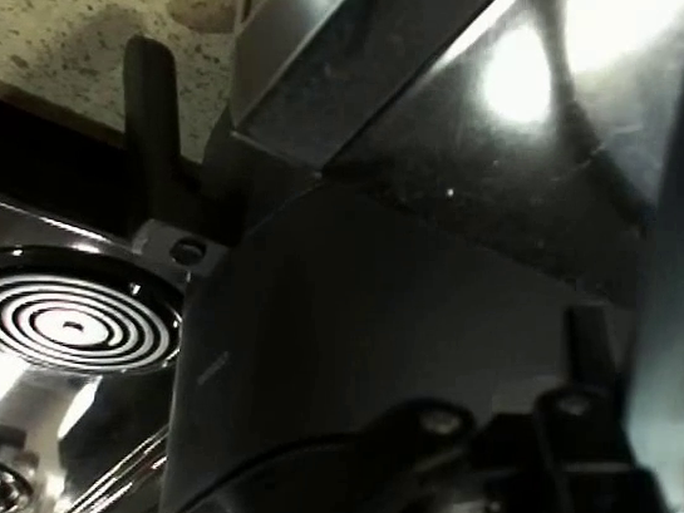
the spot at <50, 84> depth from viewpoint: 613 mm.
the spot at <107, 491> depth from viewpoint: 1064 mm.
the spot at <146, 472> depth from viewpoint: 995 mm.
